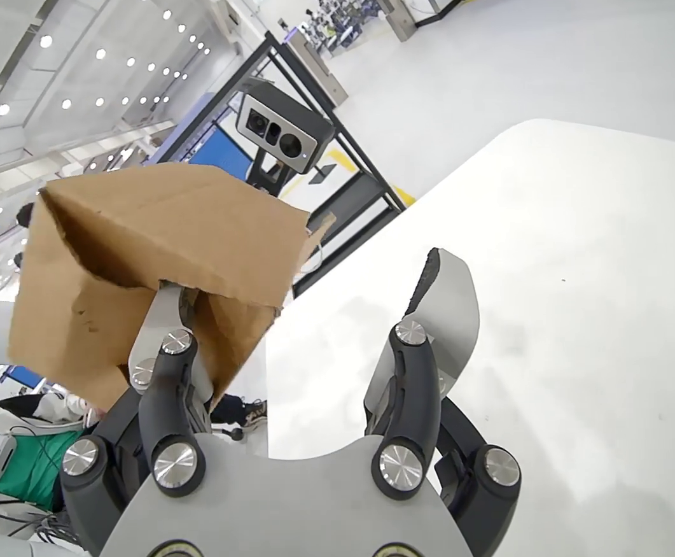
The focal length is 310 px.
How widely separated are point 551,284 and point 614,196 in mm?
121

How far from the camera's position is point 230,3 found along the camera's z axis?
442.6 centimetres

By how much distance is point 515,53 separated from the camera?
6.849ft

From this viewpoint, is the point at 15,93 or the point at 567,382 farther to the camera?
the point at 15,93

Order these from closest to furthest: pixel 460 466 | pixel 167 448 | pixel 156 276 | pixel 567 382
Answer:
pixel 167 448, pixel 460 466, pixel 156 276, pixel 567 382

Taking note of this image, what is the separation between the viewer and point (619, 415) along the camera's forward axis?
9.15 inches

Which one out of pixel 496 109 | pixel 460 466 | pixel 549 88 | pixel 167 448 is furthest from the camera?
pixel 496 109

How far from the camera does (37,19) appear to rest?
2810 millimetres

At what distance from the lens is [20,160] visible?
394.7 centimetres

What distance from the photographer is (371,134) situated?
295.0 centimetres

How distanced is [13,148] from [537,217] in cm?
639.7

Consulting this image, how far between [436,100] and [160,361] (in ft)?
9.578

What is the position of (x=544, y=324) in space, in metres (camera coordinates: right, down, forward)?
(0.191, 0.045, 0.303)

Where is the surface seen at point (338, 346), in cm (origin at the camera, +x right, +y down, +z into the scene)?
(-0.5, 10.5, 46.7)

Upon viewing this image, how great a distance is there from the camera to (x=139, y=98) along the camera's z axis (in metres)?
4.766

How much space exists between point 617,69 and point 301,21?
505.5cm

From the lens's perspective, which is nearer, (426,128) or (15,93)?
(426,128)

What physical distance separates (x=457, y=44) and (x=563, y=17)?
1113mm

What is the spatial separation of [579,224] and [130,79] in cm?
660.0

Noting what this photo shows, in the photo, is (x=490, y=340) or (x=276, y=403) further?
(x=276, y=403)

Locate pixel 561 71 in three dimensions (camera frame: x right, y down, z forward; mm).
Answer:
(1249, -1141, 1672)

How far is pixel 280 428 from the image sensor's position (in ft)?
1.465

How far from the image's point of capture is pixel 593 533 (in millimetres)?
204
